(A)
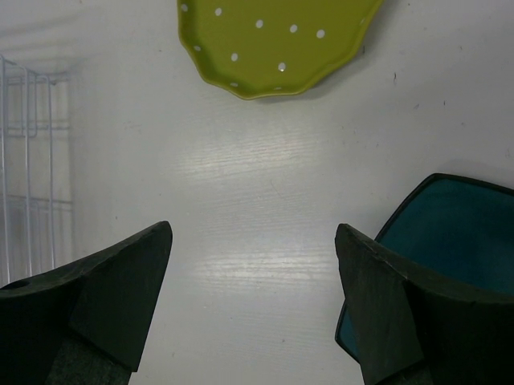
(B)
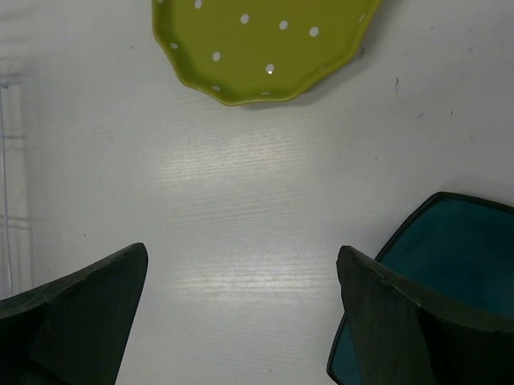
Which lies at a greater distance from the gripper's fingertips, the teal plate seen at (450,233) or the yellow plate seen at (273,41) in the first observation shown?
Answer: The yellow plate.
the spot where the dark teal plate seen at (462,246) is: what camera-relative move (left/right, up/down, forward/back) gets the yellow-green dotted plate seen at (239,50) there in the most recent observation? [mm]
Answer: 153 mm right, 156 mm down and 52 mm back.
